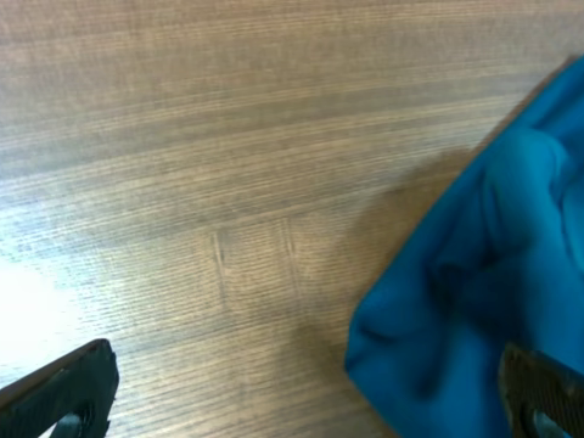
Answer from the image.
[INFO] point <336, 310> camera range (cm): 20
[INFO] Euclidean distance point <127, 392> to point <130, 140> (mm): 119
